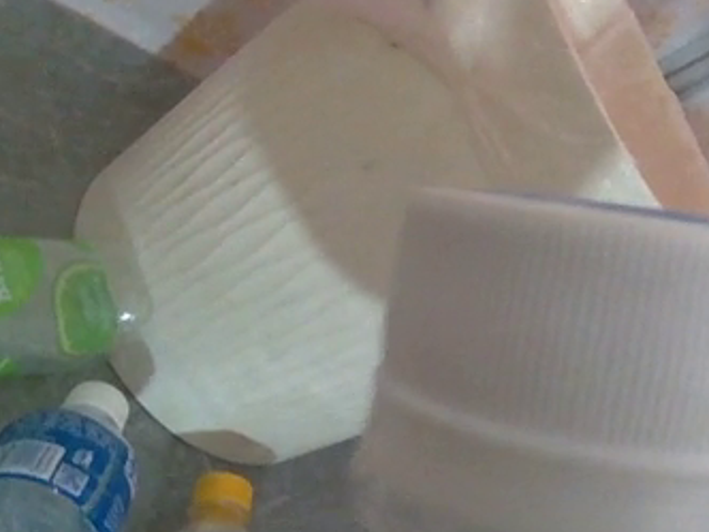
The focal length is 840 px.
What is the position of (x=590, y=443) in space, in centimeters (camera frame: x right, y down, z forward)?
(1.9, 1.4, 6.6)

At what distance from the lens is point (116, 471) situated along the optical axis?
0.368 m

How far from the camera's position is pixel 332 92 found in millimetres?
373

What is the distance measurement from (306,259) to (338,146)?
55 millimetres

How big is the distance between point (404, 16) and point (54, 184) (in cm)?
25.3

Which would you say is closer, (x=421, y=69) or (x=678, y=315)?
(x=678, y=315)

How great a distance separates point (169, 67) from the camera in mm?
645

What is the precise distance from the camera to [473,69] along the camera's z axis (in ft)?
1.077

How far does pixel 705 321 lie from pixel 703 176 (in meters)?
0.487

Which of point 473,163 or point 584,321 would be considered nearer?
point 584,321

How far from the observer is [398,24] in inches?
13.69

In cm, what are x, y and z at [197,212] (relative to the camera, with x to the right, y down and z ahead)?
(-7.5, -2.5, 42.2)

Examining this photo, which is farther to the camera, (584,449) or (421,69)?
(421,69)

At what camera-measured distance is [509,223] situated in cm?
7.1

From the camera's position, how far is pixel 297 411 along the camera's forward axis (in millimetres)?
452

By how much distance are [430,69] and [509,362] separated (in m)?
0.286

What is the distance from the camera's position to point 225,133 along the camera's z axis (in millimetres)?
417

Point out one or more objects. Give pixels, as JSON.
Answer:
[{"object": "blue-labelled water bottle", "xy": [43, 496]}]
